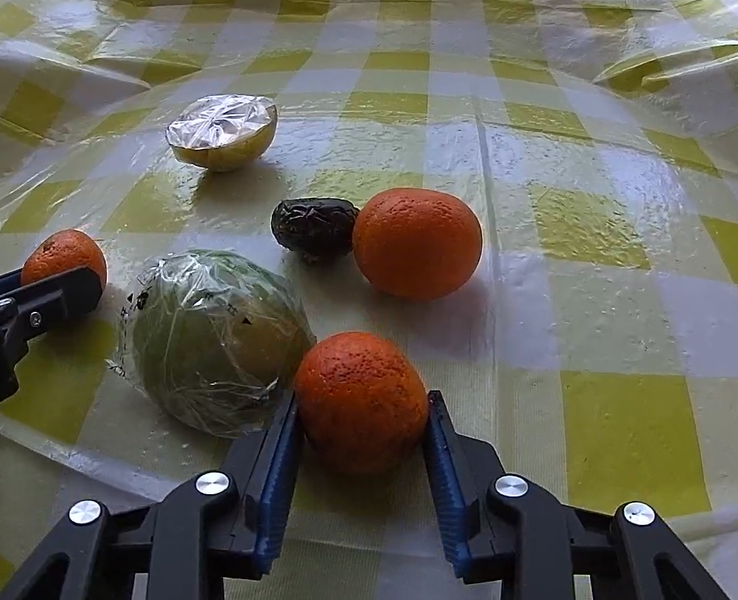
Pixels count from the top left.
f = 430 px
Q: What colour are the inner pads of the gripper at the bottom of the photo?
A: The inner pads of the gripper are dark blue.
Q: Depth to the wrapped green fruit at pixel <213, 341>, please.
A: about 11.6 cm
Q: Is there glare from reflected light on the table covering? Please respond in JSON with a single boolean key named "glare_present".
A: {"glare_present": true}
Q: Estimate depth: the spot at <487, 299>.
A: about 16.0 cm
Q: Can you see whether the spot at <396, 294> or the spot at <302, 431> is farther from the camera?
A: the spot at <396, 294>
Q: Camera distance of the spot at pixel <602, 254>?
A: about 17.5 cm
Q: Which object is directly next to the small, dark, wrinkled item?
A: A round orange citrus fruit is directly next to the small, dark, wrinkled item.
